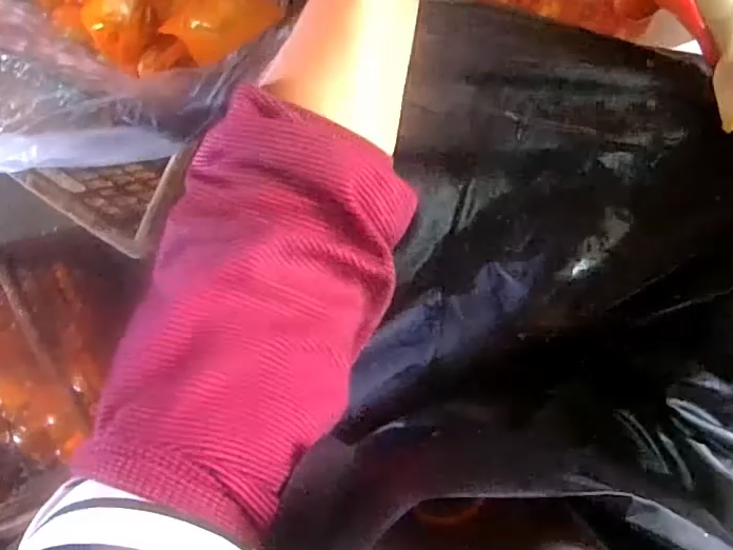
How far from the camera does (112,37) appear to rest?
523mm

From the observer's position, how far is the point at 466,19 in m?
0.333

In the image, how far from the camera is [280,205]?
27.1 centimetres

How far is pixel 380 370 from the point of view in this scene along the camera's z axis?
37.8cm

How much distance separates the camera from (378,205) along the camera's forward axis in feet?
0.940

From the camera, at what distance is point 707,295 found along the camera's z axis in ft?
1.237

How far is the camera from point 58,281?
2.411 ft

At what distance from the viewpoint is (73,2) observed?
1.751 ft

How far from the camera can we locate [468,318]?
368 millimetres
